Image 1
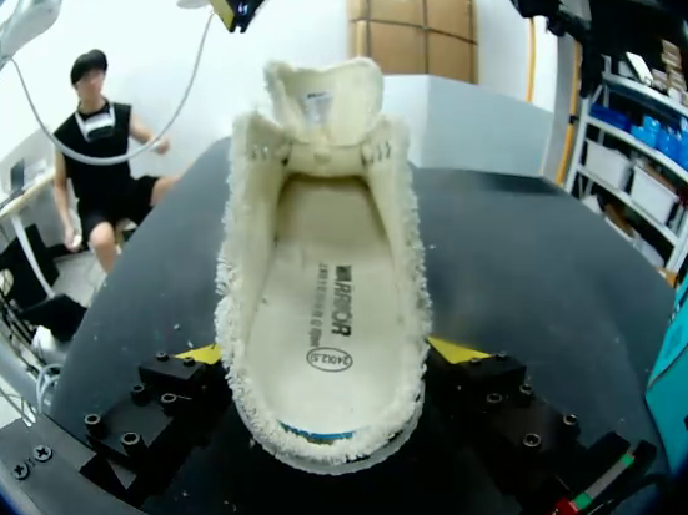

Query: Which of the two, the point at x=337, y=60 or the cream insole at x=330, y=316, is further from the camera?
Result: point at x=337, y=60
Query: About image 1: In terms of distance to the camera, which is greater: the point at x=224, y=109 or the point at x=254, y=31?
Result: point at x=224, y=109
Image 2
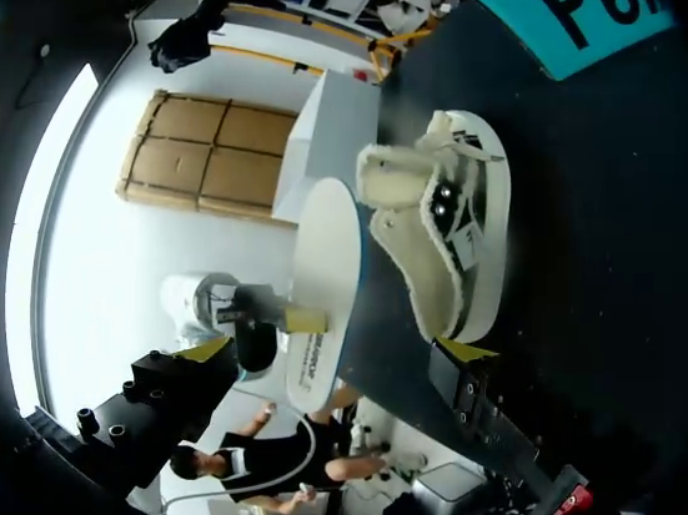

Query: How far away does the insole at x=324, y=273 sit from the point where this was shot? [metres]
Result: 0.263
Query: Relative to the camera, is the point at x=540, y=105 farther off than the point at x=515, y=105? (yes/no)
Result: No
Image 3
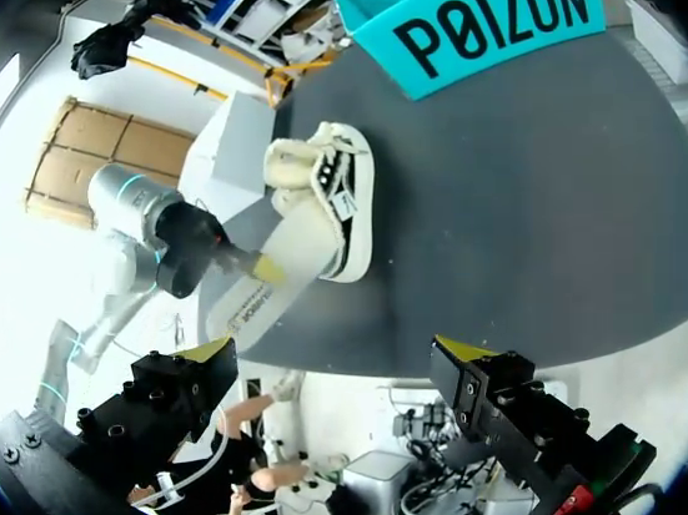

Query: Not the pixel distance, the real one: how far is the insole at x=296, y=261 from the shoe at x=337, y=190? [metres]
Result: 0.105
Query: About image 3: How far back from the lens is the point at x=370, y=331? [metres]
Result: 0.337
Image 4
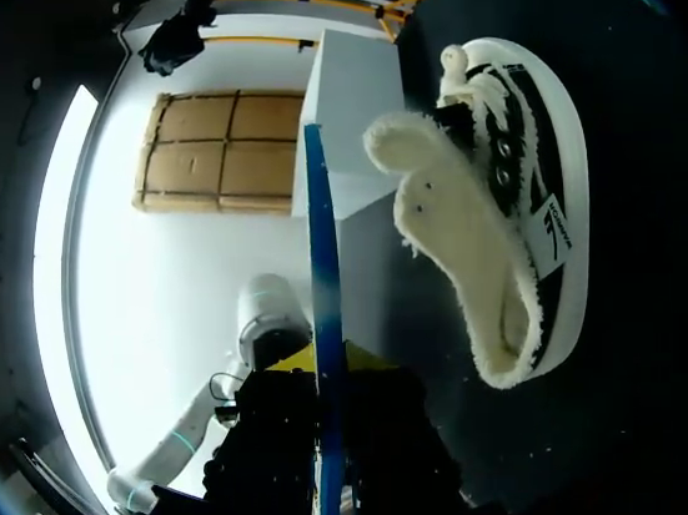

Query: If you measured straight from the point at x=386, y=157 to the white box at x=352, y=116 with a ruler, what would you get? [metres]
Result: 0.254
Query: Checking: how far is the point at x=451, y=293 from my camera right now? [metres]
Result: 0.263
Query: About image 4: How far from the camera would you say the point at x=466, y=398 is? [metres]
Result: 0.215
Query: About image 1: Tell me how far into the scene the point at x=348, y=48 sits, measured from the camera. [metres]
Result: 1.109
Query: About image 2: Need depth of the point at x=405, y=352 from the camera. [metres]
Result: 0.339
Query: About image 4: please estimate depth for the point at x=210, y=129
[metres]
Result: 1.334
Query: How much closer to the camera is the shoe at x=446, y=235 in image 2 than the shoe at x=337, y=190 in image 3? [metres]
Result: 0.131
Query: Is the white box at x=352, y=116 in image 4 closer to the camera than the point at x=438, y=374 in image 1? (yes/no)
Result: No
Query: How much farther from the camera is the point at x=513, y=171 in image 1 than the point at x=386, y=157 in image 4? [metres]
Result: 0.254
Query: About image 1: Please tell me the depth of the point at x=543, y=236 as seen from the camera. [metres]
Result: 0.225
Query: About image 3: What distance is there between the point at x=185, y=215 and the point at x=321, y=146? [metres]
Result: 0.204
